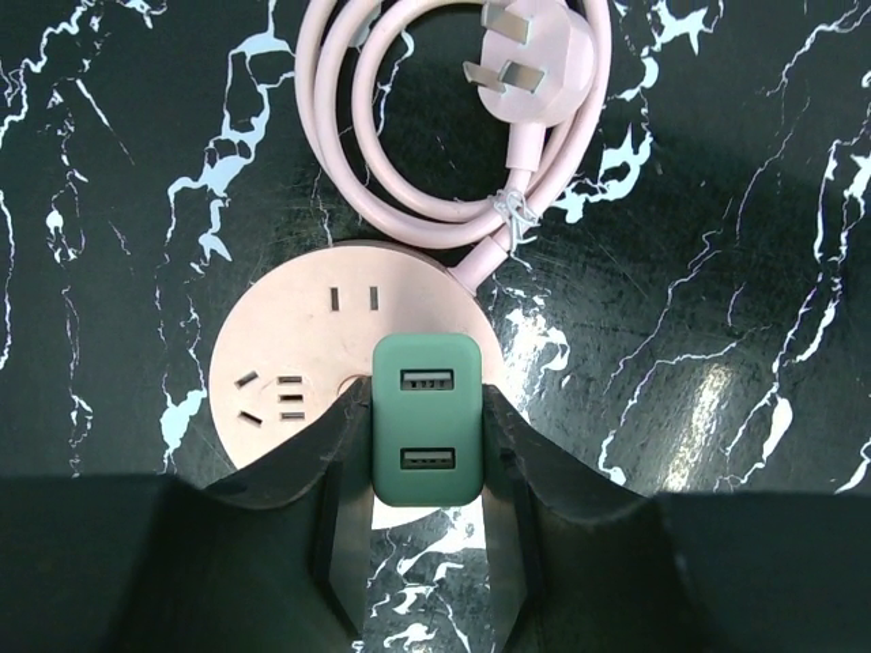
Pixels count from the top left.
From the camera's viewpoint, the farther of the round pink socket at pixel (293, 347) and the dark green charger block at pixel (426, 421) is the round pink socket.
